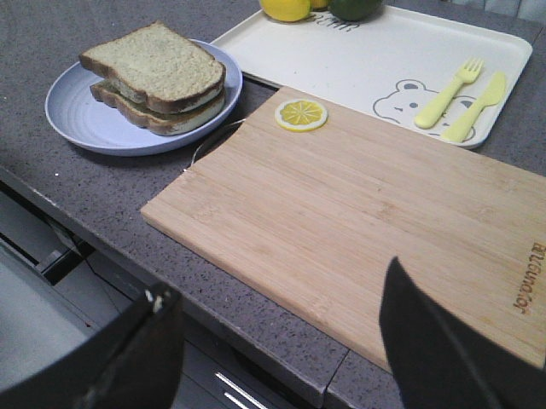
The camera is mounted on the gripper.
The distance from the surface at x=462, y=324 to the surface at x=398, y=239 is 271 mm.
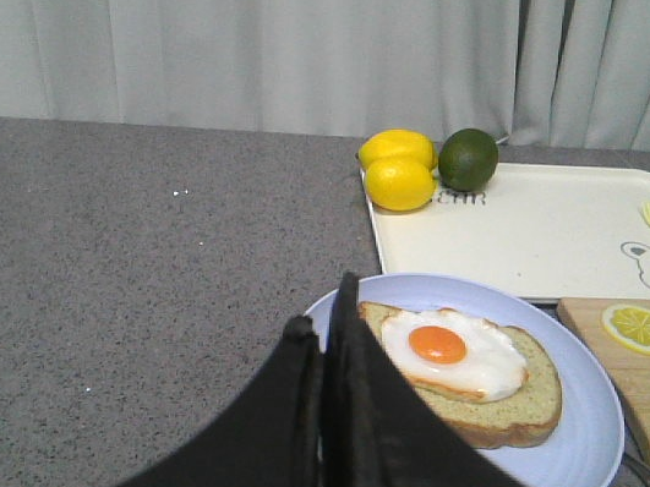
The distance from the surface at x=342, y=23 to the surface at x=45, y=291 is 459 mm.
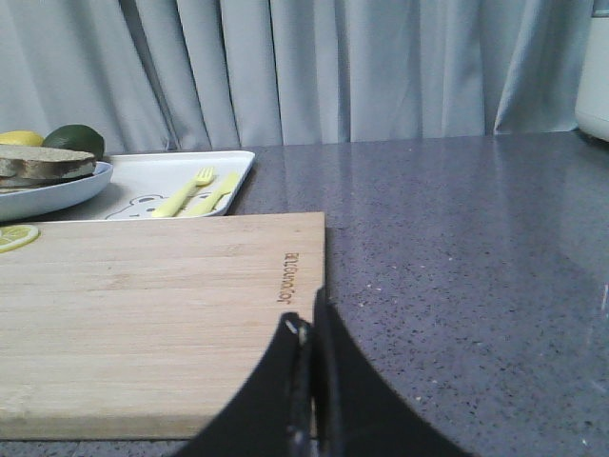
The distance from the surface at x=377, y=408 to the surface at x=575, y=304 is 279 mm.
